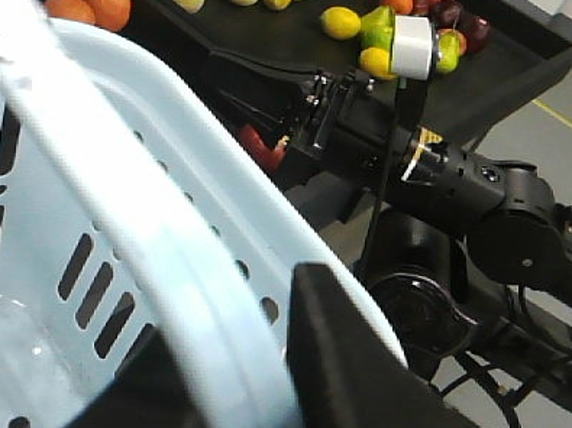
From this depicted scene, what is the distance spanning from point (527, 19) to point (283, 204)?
68.73 inches

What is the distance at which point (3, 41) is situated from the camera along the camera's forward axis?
0.088 meters

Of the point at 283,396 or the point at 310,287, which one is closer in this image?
the point at 283,396

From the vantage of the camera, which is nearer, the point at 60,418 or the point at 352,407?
the point at 352,407

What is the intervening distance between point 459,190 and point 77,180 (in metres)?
0.373

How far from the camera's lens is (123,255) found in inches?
3.42

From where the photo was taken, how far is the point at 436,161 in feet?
1.439

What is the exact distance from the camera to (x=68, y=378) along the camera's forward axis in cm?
34.2

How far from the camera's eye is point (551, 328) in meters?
0.545

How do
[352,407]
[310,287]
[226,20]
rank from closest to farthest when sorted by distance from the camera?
[352,407], [310,287], [226,20]

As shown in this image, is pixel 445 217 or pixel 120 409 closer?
pixel 120 409

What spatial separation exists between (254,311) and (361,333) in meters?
0.017

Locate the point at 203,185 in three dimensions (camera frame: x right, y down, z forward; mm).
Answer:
(-30, -10, 258)

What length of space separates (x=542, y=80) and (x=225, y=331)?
62.17 inches

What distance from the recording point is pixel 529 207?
0.432 metres

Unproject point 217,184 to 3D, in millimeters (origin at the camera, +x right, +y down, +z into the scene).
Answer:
(-24, -10, 254)

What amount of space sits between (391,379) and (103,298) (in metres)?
0.262

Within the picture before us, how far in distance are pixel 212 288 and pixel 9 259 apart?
27.2cm

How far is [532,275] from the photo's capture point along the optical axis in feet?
1.480

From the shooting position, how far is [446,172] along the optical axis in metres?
0.438

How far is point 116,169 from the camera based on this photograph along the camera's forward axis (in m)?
0.090

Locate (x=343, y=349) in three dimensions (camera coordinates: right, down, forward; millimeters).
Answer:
(7, 16, 90)

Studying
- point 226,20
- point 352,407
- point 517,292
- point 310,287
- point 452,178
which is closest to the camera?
point 352,407
